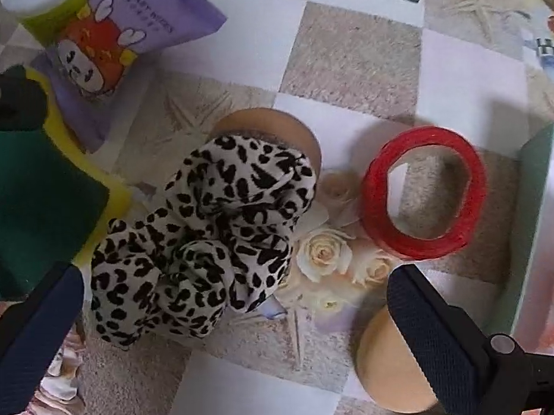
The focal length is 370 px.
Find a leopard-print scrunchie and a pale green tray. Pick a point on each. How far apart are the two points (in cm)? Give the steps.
Leopard-print scrunchie: at (208, 244), depth ≈ 12.2 cm
Pale green tray: at (541, 215), depth ≈ 10.0 cm
Offset across the image ≈ 12.6 cm
Depth offset = 12.2 - 10.0 = 2.2 cm
Distance = sqrt(offset across the image^2 + depth offset^2) = sqrt(12.6^2 + 2.2^2) = 12.8 cm
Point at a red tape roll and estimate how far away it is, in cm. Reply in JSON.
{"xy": [428, 191], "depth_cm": 14.3}
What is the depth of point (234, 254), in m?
0.13
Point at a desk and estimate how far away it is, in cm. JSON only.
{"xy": [345, 48], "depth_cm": 17.1}
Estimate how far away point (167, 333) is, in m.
0.14
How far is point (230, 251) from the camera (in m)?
0.13
